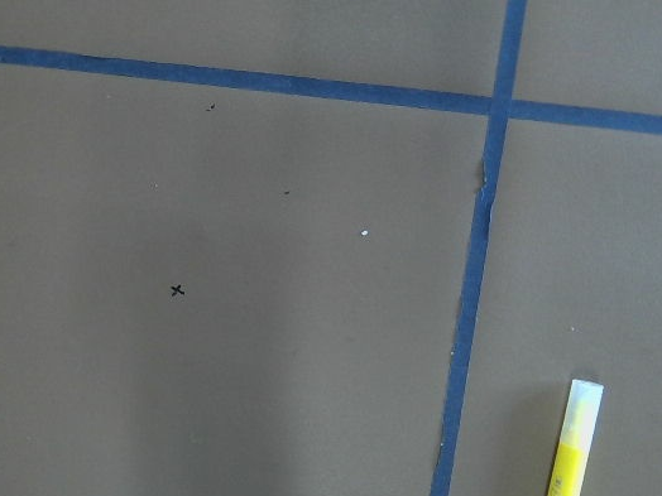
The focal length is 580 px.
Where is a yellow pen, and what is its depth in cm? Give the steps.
Position in the image: (566, 484)
Edge pixels: (549, 481), (580, 488)
Apparent span = √((580 - 549)² + (488 - 481)²) = 32 px
Actual span ≈ 1.7 cm
Distance = focal length × actual span / apparent span = 580 × 1.7 / 32 = 30.8 cm
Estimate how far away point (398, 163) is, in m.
0.326
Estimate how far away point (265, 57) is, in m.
0.330
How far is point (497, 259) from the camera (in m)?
0.325
